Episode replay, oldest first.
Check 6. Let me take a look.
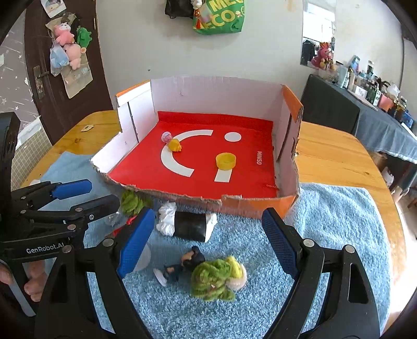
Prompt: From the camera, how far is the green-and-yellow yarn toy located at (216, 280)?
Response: 4.3 inches

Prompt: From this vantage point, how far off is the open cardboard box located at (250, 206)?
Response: 5.8 inches

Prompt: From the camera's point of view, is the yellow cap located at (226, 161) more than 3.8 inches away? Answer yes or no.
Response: Yes

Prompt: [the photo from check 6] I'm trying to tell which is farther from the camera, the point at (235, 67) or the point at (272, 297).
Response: The point at (235, 67)

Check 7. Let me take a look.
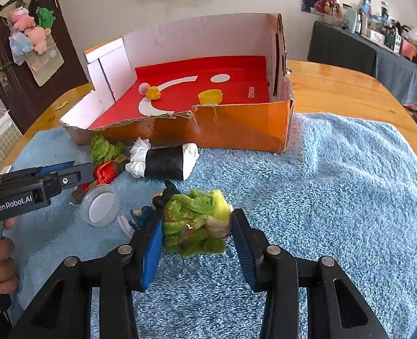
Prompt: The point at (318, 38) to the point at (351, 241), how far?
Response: 49.1 inches

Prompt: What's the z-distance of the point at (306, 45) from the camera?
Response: 37.4 inches

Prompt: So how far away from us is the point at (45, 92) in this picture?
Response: 34.6 inches

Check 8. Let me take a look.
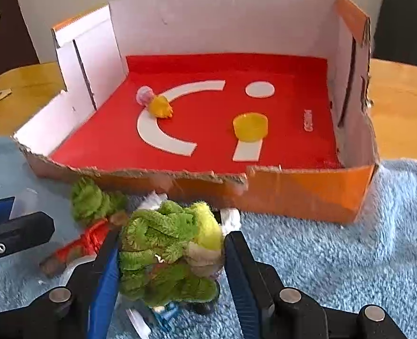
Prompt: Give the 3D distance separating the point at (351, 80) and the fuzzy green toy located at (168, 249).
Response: 8.4 inches

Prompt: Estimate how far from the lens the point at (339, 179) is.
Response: 5.8 inches

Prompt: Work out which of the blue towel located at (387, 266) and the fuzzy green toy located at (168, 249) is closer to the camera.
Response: The fuzzy green toy

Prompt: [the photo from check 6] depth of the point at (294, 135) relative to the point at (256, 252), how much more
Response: 1.3 inches

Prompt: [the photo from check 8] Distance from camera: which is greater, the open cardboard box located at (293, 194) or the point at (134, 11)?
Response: The point at (134, 11)

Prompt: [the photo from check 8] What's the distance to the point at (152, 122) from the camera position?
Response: 11.3 inches

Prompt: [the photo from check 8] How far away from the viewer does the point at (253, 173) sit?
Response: 5.9 inches

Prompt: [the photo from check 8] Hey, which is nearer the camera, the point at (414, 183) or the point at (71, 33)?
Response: The point at (414, 183)

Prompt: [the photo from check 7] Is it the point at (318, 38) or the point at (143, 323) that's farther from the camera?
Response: The point at (318, 38)

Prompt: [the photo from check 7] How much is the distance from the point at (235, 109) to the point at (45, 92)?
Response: 58.9 inches

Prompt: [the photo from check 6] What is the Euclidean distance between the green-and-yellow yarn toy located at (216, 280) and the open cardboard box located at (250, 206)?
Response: 3.0 inches

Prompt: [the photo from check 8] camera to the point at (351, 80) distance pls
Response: 8.9 inches

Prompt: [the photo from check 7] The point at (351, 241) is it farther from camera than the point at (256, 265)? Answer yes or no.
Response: Yes

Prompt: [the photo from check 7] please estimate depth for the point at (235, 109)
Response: 5.0 inches

